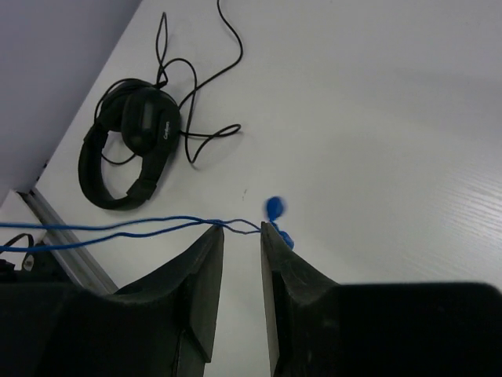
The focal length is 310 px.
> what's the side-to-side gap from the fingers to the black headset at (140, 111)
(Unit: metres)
left: 0.127 m
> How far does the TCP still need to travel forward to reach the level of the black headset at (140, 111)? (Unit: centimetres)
22.7 cm
